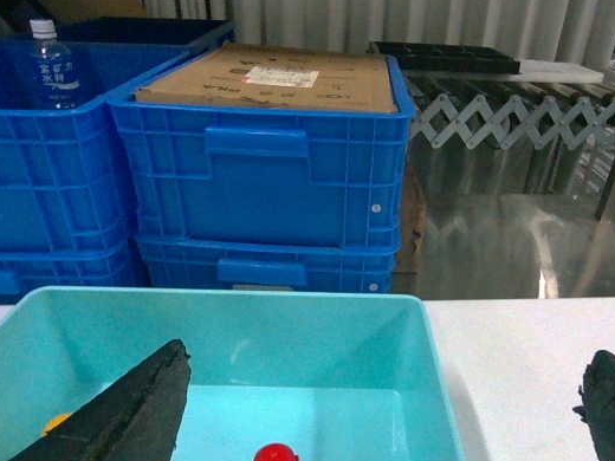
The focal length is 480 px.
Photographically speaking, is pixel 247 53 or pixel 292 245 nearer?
pixel 292 245

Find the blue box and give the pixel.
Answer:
(228, 338)

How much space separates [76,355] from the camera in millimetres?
416

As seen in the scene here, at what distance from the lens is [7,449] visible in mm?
348

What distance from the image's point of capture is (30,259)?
53.6 centimetres

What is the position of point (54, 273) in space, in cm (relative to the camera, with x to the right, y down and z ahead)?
(-28.0, 4.9, 54.6)

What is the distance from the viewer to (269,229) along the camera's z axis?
553mm

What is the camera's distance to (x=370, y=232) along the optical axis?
0.541 metres

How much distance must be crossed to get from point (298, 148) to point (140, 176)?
7.18 inches

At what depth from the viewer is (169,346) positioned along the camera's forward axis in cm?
9.6

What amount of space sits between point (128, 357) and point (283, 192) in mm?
229

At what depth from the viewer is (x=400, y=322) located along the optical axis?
0.381 meters

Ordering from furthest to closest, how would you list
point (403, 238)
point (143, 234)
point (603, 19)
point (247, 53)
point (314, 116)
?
point (603, 19) → point (403, 238) → point (247, 53) → point (143, 234) → point (314, 116)

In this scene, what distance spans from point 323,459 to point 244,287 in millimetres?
266

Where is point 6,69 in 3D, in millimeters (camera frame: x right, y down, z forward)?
(-494, -265, 831)

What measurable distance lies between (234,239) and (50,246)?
19.5 centimetres

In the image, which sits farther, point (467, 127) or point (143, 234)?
point (467, 127)

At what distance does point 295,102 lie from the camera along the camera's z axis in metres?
0.565
